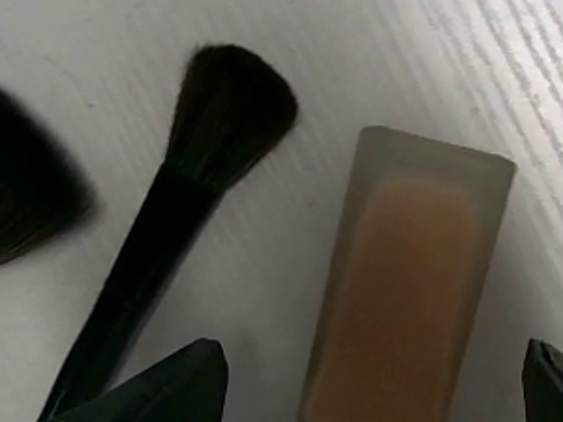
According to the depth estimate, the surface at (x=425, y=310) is 14.3 cm from the camera.
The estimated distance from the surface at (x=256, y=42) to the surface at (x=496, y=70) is 5.6 cm.
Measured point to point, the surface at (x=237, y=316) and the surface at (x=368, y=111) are 6.0 cm apart.
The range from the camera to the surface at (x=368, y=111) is 17.3 cm.
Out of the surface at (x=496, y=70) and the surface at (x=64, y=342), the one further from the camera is the surface at (x=64, y=342).
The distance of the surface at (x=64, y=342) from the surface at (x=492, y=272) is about 11.0 cm.
